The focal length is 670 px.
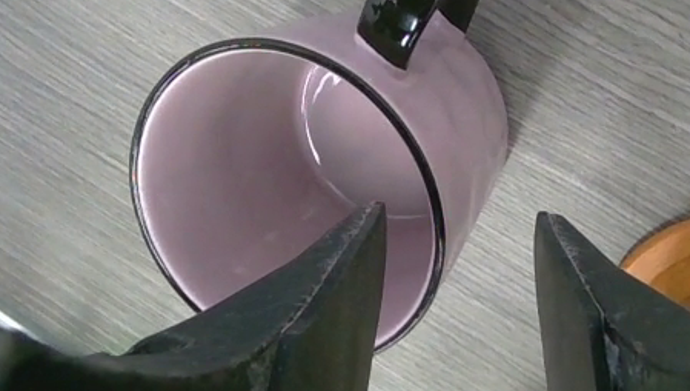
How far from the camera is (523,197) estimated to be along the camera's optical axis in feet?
0.77

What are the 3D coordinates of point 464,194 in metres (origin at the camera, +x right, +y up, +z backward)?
(0.031, 0.000, -0.170)

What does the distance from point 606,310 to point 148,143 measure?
133 millimetres

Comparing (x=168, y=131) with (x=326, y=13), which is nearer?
(x=168, y=131)

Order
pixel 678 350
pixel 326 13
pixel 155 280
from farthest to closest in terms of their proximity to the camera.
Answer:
1. pixel 155 280
2. pixel 326 13
3. pixel 678 350

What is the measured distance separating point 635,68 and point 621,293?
0.439ft

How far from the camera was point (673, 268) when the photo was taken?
211mm

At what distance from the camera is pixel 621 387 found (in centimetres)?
6.2

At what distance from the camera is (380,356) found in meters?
0.29

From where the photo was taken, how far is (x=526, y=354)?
25.9 cm

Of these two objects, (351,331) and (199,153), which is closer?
(351,331)

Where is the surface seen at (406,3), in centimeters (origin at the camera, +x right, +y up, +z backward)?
(1.4, 4.3, -14.8)

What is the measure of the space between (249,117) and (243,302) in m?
0.13

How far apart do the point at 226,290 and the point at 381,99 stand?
0.268 ft

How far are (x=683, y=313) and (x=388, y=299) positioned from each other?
4.10 inches

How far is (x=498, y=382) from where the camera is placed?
269mm

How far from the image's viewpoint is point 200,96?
18.5 cm

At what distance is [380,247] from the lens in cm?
14.1

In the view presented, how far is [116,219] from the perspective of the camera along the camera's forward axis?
0.33m

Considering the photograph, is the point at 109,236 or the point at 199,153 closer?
the point at 199,153

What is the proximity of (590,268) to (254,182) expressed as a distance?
0.14 meters

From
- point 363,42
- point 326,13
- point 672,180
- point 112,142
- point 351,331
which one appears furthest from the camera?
point 112,142

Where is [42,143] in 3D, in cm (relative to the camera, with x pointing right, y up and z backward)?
(-13.5, 2.4, -33.0)
